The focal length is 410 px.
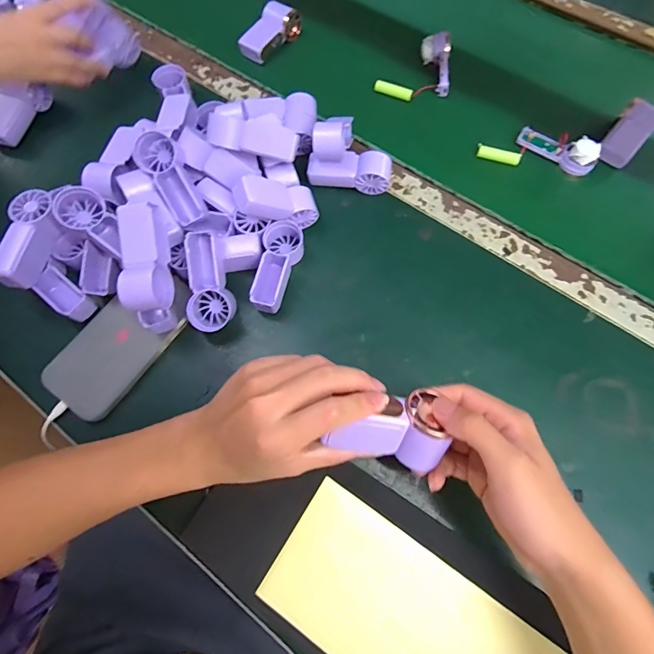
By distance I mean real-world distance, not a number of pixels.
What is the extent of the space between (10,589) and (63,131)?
0.89 meters

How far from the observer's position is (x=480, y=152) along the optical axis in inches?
19.03

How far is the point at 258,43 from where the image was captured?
525 mm

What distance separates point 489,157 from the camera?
19.01 inches

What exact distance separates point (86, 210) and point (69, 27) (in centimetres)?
23.4

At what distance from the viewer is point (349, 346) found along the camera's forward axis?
0.41 metres

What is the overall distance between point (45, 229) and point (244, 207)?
19.4 centimetres

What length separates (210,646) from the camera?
44.9cm

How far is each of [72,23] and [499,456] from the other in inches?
23.45

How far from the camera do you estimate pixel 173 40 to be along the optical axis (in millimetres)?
551

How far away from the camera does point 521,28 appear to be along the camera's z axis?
619 mm

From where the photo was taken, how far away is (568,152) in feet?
1.55

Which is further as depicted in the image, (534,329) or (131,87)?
(131,87)

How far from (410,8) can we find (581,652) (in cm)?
89.5

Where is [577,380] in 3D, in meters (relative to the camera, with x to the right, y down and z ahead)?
(0.239, 0.048, 0.396)

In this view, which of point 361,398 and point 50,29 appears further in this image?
point 50,29

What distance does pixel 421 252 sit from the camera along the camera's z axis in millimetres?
444

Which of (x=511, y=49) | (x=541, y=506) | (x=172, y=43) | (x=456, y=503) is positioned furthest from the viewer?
(x=511, y=49)

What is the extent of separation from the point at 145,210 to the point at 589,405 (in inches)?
17.24

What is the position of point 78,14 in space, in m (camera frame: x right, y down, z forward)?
(-0.280, -0.353, 0.423)

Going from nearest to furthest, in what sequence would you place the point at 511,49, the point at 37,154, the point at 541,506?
the point at 541,506 → the point at 37,154 → the point at 511,49

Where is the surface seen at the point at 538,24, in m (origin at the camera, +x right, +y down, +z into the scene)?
(0.343, -0.492, 0.604)

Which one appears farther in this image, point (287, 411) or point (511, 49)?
point (511, 49)
